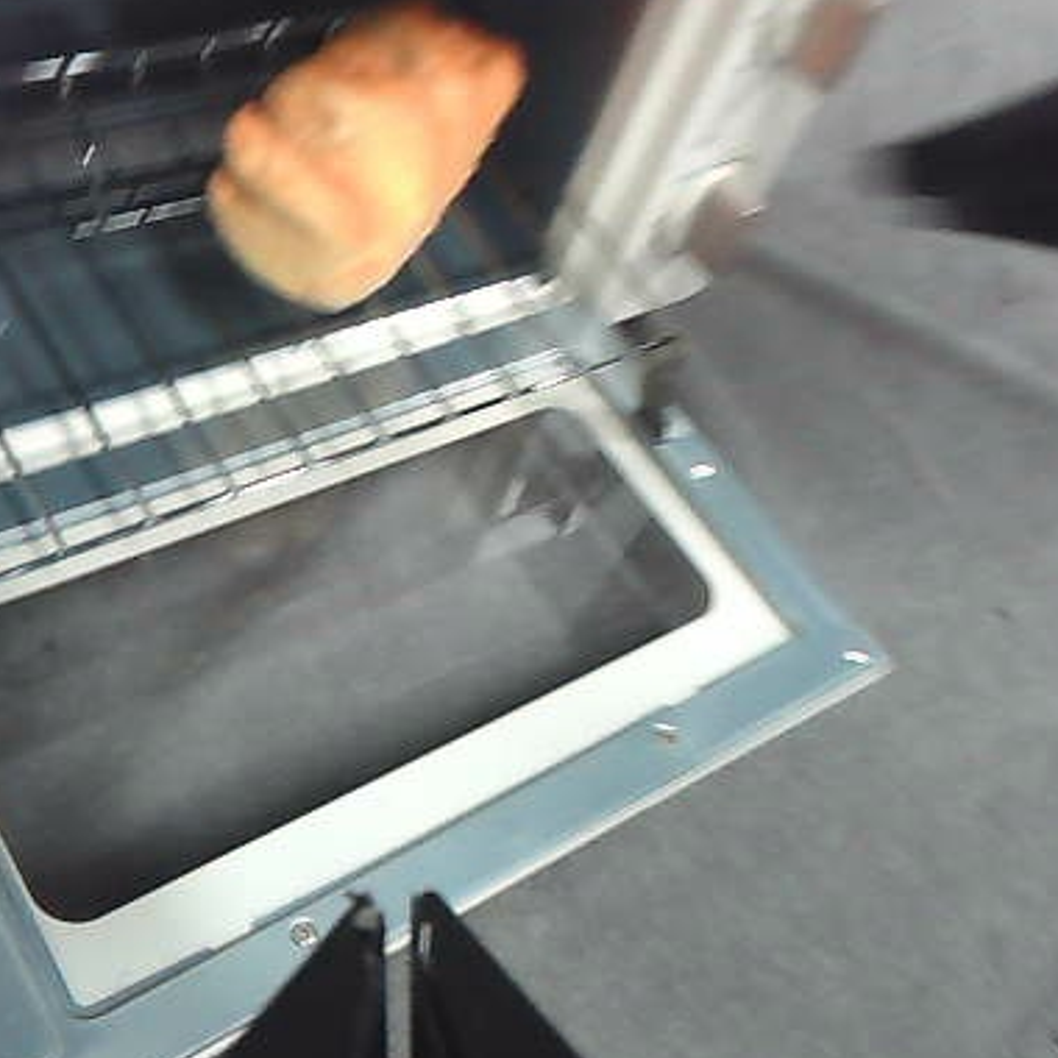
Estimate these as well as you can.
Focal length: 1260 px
Planning a pinch grasp on the bread at <343, 168>: how wide is it? No need to be exact. Tell me briefly.
Side to side, the width of the bread at <343, 168> is about 2in.

Need the bread at <343, 168>'s length. No need to be exact. Tell me briefly.
The maximum extent of the bread at <343, 168> is roughly 3in.

what depth is the bread at <343, 168> at
No need to be exact. Tell me briefly.
Along the camera's viewing axis, the bread at <343, 168> is 14in out.

distance camera the oven at <176, 608>
No need to be exact. Tell me briefly.
Along the camera's viewing axis, the oven at <176, 608> is 15in out.

